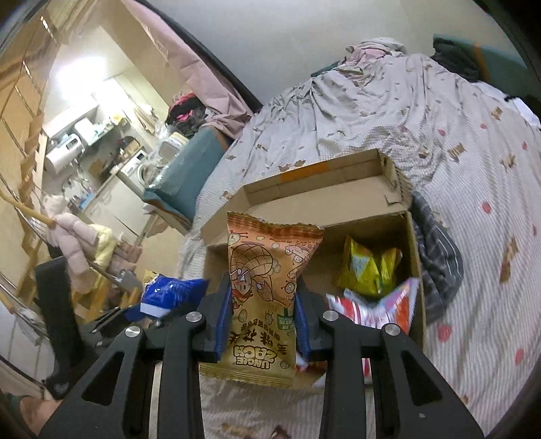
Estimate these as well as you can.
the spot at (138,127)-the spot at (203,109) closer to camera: The spot at (203,109)
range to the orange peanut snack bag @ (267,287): 9.8 cm
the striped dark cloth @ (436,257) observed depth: 19.9 cm
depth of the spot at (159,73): 120.3 cm
